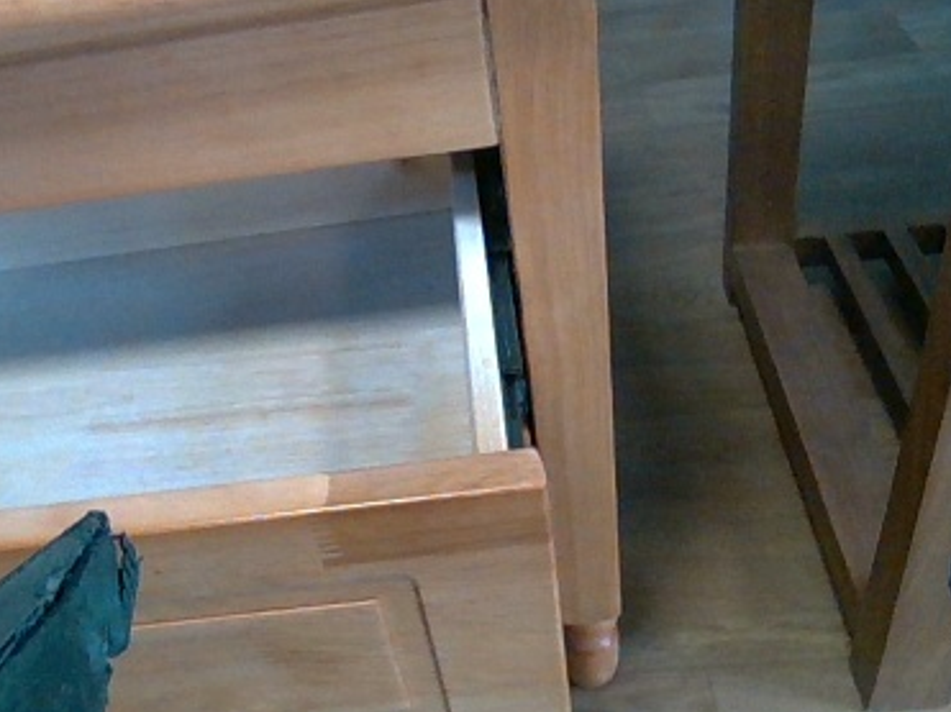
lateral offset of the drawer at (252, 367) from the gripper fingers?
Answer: Just about 9.1 cm to the left.
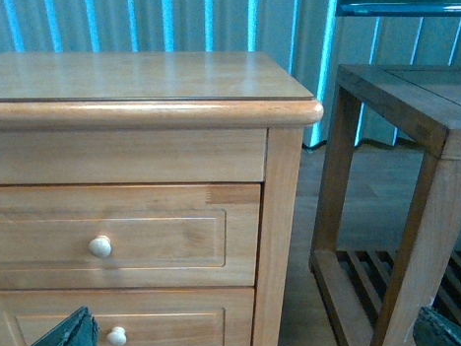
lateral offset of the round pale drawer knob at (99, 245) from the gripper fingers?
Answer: Just about 13.9 cm to the left.
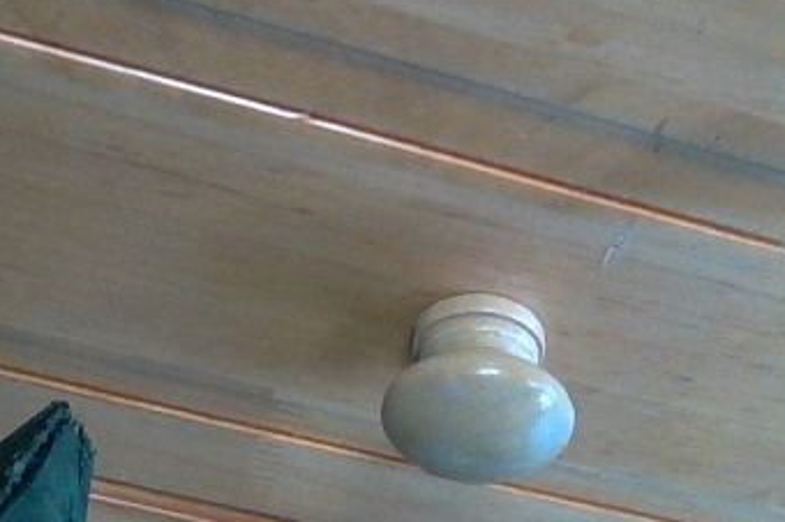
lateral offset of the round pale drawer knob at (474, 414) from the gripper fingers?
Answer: Just about 0.6 cm to the right.
